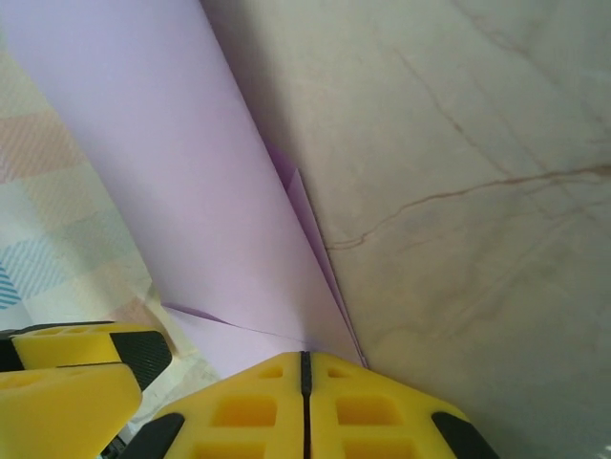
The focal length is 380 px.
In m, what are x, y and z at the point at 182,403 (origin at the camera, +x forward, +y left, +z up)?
(0.067, 0.021, -0.031)

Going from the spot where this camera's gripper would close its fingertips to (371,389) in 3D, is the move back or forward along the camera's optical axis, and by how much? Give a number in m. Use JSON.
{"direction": "back", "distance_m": 0.022}

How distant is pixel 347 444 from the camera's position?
57 mm

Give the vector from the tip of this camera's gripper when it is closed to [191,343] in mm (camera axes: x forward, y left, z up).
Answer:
(54, 45, -9)

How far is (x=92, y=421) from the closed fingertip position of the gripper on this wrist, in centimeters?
6.6

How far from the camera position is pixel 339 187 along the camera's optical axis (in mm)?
67

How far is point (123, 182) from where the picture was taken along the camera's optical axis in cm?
12.6

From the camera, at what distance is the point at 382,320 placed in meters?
0.073

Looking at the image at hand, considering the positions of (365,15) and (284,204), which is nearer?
(365,15)

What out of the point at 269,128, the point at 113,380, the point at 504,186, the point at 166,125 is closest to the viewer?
the point at 504,186

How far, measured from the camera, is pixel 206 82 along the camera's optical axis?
7.8 cm

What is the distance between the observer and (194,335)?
0.141 m

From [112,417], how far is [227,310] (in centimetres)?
4.7

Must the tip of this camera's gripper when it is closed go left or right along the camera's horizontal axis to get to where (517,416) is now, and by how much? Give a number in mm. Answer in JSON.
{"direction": "right", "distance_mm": 34}

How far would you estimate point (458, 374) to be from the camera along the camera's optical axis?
0.066 meters

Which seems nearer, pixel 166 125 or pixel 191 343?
pixel 166 125

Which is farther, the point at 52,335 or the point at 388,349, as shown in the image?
the point at 52,335

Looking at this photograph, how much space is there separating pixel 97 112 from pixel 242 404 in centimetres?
9.8

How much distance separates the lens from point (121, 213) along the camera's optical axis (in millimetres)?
141

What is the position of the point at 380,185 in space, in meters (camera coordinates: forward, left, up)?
(0.061, -0.013, 0.007)

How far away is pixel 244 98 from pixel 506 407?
0.073 metres

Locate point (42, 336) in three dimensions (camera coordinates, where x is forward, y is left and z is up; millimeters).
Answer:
(155, 108, -44)

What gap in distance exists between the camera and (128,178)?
4.82 inches

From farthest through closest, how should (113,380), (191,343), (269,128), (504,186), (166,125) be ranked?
(191,343) > (113,380) > (166,125) > (269,128) > (504,186)

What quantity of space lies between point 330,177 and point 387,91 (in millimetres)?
18

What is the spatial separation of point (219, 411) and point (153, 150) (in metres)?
0.071
